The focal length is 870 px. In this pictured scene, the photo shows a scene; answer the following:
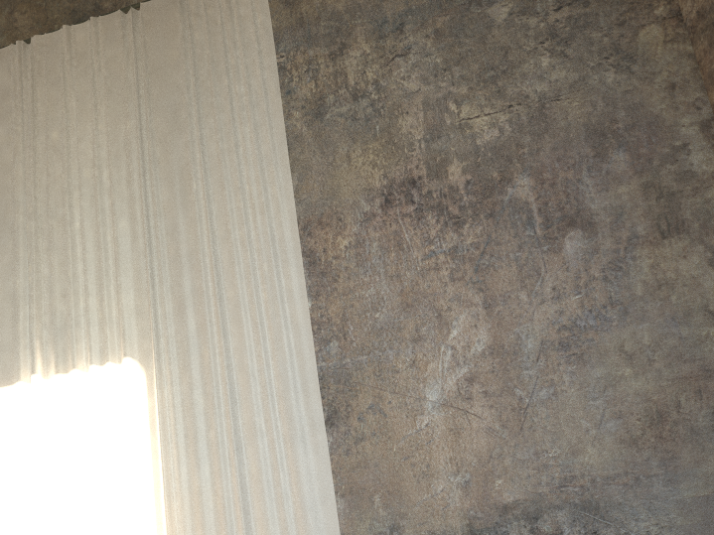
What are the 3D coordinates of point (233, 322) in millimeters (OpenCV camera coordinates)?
(-1208, 536, 8507)

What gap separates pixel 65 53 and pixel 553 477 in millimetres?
7215

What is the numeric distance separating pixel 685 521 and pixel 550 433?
127 centimetres

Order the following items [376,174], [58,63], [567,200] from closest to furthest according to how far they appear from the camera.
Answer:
[567,200] < [376,174] < [58,63]

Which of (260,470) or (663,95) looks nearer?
(260,470)

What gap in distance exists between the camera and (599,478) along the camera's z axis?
7331 millimetres

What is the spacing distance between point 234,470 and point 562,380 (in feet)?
10.0

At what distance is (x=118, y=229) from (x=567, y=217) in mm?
4531

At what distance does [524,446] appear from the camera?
298 inches

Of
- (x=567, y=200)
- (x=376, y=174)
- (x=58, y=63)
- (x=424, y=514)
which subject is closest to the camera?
(x=424, y=514)

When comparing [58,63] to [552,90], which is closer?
[552,90]

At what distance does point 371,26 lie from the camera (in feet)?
31.3

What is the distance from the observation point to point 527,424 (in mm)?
7632

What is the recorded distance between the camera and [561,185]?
27.5 feet

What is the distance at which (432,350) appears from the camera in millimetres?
8081

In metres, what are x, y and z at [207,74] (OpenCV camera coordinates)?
(-1.63, -2.07, 9.66)

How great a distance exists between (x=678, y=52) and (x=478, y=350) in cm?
340

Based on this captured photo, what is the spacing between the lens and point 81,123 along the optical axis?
386 inches

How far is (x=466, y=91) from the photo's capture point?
354 inches

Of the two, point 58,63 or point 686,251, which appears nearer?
point 686,251

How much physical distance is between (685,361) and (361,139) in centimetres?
378

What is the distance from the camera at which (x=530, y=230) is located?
829 centimetres

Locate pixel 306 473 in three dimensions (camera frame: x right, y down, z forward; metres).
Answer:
(-0.45, 1.87, 7.74)
